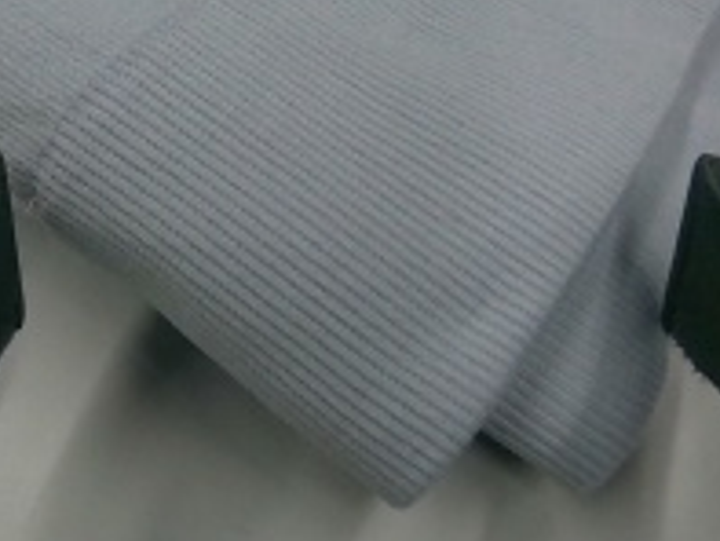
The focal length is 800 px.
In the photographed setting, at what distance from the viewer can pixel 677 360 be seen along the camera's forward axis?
0.116 metres

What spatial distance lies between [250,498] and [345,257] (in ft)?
0.124

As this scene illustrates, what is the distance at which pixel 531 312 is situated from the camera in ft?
0.303

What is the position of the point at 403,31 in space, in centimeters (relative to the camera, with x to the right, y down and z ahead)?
(0.6, -3.2, 10.7)

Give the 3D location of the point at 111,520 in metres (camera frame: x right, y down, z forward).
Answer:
(-0.033, 0.033, 0.103)

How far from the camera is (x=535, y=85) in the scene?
10.8 cm

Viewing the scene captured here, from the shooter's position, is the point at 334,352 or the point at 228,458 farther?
the point at 228,458

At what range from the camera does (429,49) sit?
4.17 inches

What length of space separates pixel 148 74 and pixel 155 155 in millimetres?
11

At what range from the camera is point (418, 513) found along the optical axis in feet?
0.348

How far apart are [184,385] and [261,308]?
0.030 meters

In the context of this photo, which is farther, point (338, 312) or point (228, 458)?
point (228, 458)

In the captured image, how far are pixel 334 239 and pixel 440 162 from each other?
0.057 feet

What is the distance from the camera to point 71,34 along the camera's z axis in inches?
3.64

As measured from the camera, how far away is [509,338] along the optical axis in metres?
0.091

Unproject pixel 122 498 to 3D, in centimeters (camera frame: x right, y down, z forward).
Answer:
(-3.2, 3.0, 10.5)

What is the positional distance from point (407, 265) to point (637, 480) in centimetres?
4.6

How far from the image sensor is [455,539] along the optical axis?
0.105 m

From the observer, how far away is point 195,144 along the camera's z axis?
3.55 inches

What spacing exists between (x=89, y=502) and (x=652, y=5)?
0.359 feet
